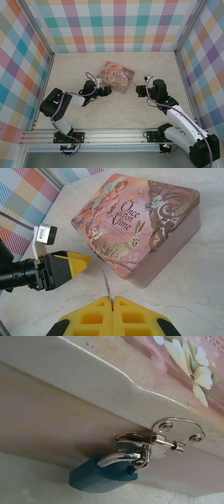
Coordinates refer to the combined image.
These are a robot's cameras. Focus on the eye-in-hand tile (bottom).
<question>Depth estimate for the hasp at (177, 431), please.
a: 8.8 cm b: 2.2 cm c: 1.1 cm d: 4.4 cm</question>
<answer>a</answer>
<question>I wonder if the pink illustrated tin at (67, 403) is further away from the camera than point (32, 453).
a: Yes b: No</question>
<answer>b</answer>
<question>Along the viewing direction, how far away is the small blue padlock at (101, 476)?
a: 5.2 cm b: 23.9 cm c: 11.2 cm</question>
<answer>c</answer>
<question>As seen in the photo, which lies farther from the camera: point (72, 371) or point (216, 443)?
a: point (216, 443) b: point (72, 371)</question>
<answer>a</answer>
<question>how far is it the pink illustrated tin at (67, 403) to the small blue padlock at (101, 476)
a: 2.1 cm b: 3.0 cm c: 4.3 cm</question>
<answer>c</answer>
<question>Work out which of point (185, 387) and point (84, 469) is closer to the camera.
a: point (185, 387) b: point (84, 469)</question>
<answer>a</answer>
